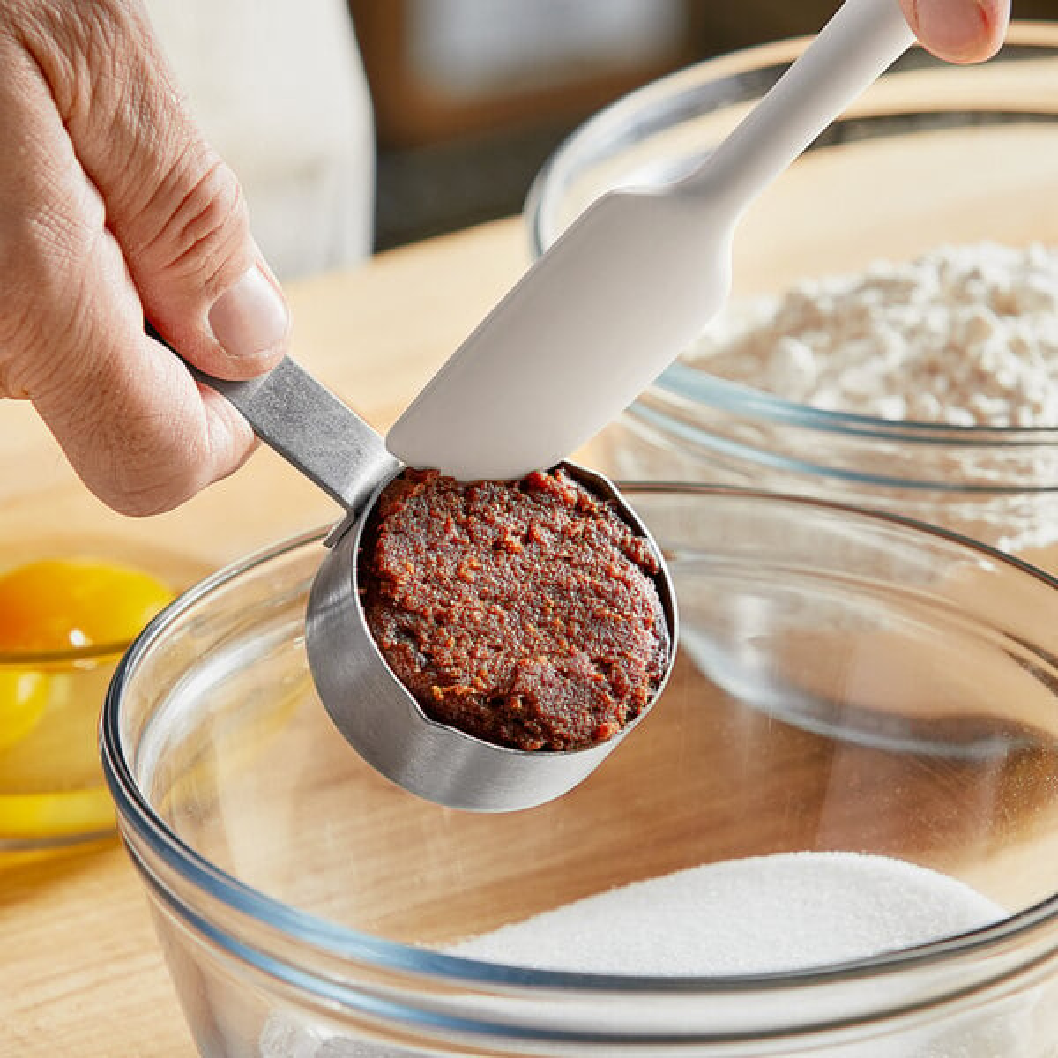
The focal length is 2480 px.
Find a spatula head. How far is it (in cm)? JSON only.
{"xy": [573, 337], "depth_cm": 39.7}
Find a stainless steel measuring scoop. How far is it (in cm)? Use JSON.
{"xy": [346, 623], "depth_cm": 39.9}
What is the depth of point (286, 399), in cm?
41.1
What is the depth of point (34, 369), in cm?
40.2
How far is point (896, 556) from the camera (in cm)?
44.0
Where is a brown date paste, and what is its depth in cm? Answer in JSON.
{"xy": [515, 607], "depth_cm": 40.7}
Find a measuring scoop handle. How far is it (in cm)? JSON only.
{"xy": [309, 429], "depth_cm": 40.9}
